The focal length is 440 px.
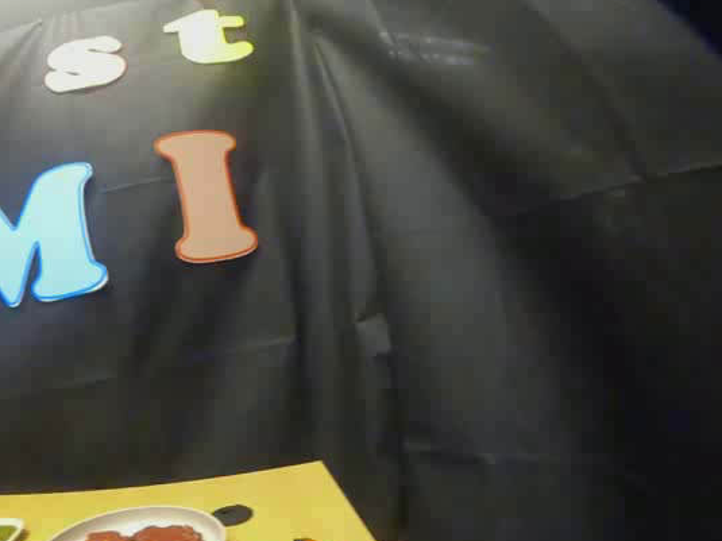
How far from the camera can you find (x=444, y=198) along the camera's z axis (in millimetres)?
678

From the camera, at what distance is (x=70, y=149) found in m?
0.660

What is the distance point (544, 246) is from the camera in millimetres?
626

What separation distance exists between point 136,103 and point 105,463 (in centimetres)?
75.6

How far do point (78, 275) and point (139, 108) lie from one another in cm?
39.0

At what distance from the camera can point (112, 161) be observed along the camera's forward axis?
2.219ft

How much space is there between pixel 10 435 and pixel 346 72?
36.01 inches

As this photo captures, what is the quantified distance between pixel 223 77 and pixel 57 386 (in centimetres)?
71.1

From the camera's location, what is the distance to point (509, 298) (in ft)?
2.086

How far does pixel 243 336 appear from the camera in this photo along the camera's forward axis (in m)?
0.665

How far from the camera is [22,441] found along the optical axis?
1.659ft

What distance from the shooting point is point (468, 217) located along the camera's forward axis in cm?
67.2

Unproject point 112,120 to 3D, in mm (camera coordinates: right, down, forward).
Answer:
(-417, -351, 696)

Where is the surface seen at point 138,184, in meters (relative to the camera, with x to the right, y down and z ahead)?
(-0.358, -0.186, 0.678)

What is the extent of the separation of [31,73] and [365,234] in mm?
793

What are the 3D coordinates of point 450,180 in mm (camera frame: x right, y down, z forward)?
(147, -164, 676)

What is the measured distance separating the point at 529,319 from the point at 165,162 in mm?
644

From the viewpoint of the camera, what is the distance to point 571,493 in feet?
1.662
